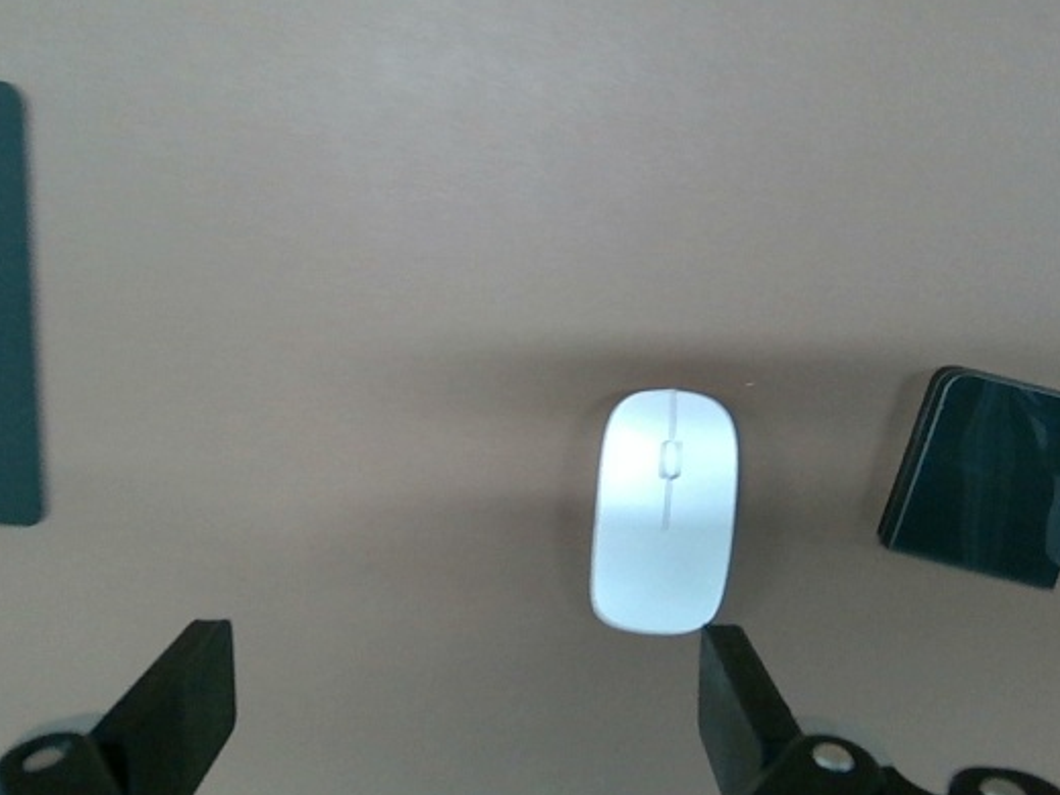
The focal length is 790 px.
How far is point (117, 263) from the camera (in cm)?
35.9
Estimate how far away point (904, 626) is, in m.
0.36
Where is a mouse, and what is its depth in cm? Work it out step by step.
Pixel: (667, 465)
Endpoints: (654, 632), (676, 390)
Size in pixels = √((676 − 654)² + (632 − 390)²) = 243 px
Physical size ≈ 11.1 cm
Depth = focal length × physical size ÷ size in pixels = 790 × 11.1 ÷ 243 = 36.1 cm
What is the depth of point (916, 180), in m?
0.33
